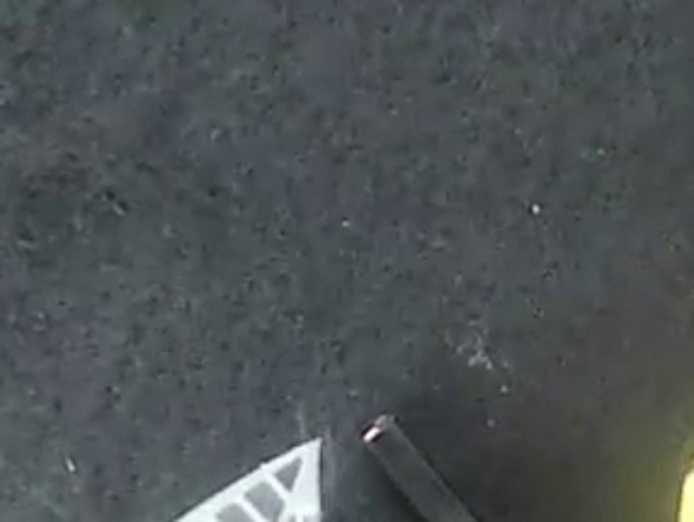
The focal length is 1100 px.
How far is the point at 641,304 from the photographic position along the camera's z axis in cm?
13.5

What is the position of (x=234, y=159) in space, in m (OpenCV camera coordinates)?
(-0.013, -0.012, 0.132)

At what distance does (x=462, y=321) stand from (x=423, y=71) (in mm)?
30

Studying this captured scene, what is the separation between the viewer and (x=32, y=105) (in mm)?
132

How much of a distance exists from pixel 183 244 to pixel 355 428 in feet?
0.099

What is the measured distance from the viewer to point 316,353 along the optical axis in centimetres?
13.4

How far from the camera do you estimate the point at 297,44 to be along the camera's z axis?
0.132 metres

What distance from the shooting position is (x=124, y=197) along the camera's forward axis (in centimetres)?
13.2

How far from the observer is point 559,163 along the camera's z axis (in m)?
0.134

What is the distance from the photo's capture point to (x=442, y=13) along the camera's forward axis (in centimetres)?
13.2

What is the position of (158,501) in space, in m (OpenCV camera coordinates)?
(-0.023, 0.029, 0.134)

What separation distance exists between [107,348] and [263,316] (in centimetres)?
1.9

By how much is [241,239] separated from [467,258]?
0.089 ft

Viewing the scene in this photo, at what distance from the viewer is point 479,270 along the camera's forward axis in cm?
13.4

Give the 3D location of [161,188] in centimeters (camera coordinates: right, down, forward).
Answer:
(-2.2, -0.8, 13.2)

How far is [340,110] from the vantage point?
13.2 cm

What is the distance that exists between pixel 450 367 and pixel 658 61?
45 mm
